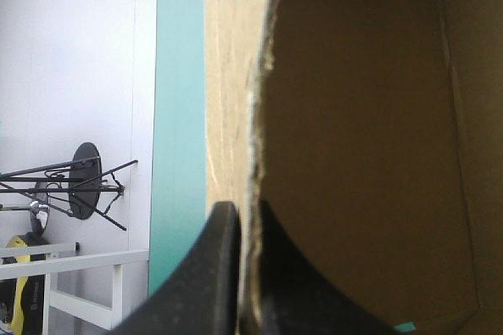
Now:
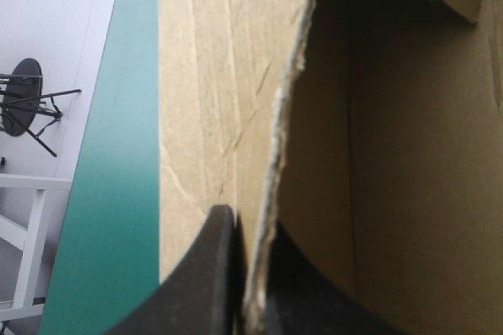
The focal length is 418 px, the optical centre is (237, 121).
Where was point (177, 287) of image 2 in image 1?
on the gripper
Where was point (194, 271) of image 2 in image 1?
on the gripper
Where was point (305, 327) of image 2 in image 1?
on the gripper
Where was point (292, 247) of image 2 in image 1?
on the gripper
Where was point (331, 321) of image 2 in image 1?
on the gripper
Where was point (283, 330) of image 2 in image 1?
on the gripper
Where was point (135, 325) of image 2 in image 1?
on the gripper
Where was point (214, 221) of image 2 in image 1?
on the gripper
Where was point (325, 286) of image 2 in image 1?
on the gripper
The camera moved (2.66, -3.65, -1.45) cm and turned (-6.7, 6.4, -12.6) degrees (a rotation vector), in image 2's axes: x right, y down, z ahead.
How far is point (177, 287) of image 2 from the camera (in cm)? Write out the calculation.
Match in image 1: it moves with the camera, so can't triangulate
Depth ~ 7.5 cm
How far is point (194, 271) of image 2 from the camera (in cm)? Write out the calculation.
Match in image 1: it moves with the camera, so can't triangulate
Depth ~ 8.1 cm
